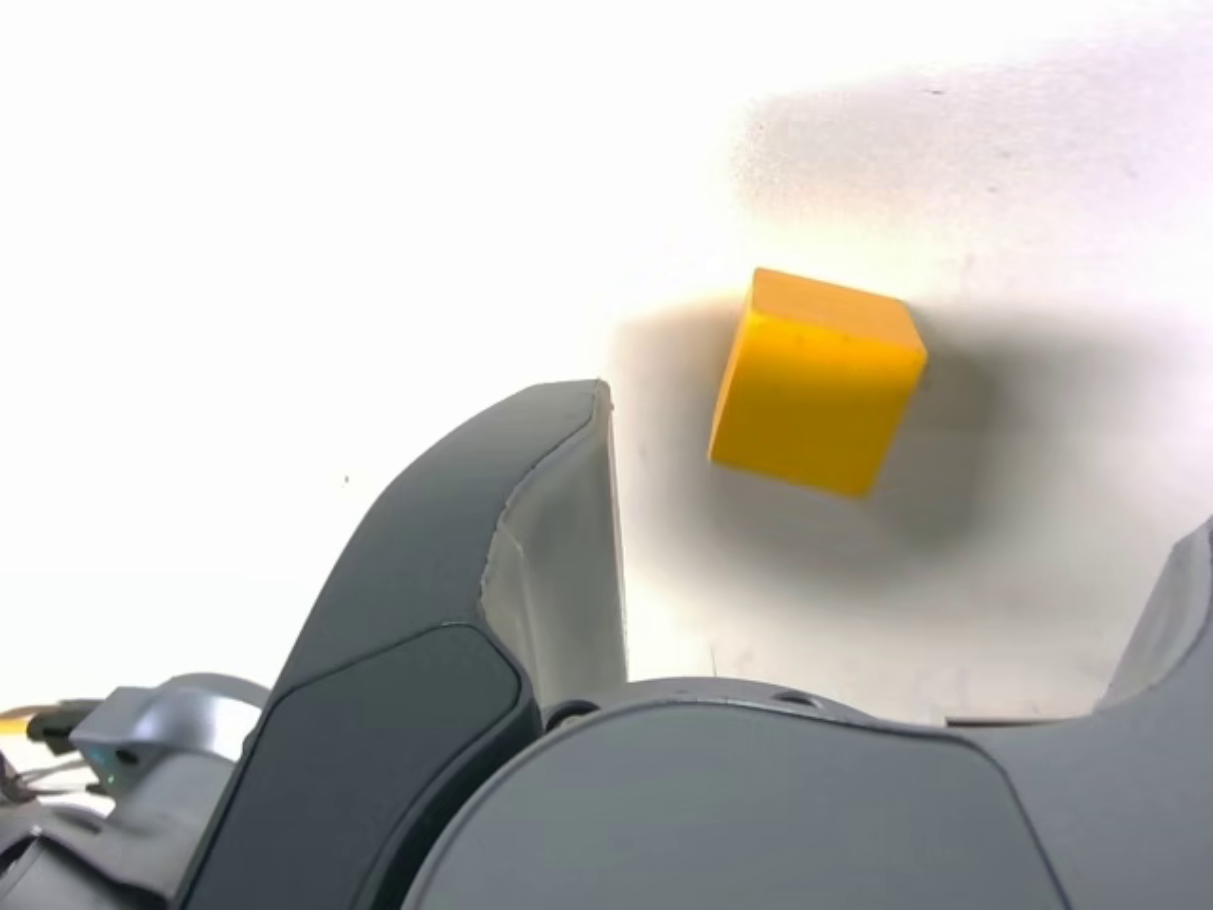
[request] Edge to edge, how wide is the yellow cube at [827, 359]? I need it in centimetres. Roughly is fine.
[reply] 4 centimetres
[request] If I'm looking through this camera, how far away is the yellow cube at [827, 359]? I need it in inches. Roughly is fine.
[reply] 6 inches
